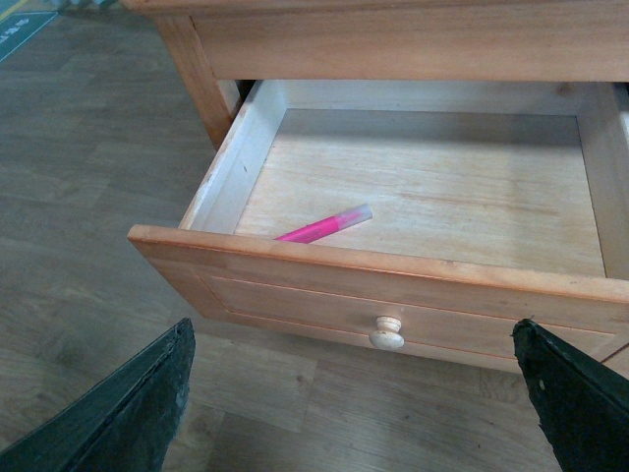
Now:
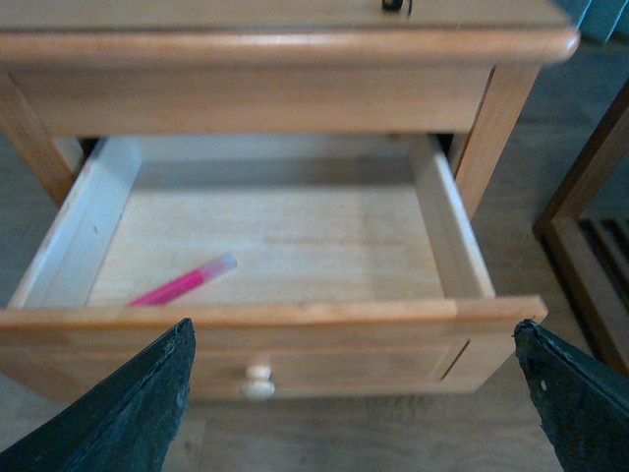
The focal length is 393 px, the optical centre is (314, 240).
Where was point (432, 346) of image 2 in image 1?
[593, 330]
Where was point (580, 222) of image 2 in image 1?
out of view
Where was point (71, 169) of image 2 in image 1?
[229, 111]
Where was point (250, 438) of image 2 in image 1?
[356, 385]
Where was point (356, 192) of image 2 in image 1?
[508, 152]
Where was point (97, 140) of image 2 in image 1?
[254, 83]
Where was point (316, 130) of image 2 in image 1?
[479, 78]
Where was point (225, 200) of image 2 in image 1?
[365, 150]
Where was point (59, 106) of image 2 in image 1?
[226, 49]
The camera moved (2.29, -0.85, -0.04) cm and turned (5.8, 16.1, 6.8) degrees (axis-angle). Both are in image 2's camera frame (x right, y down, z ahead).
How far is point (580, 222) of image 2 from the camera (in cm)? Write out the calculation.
Match in image 1: out of view, so can't triangulate
Depth ≈ 78.6 cm
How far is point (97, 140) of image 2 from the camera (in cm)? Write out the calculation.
Match in image 1: (254, 83)
Lens distortion: small
Corrected for the turn = (254, 83) rotated by (-5.8, -16.1, -6.8) degrees = (120, 131)
Disparity in x = 120 - 97 = 23 px
Pixels from centre = 120 - 314 = -194 px
Depth = (focal length * move right - pixels from centre * move ahead) / disparity = (393 * 2.29 - (-194) * (-0.04)) / 23 = (899.97 - 7.76) / 23 = 892.21 / 23 = 38.8 cm
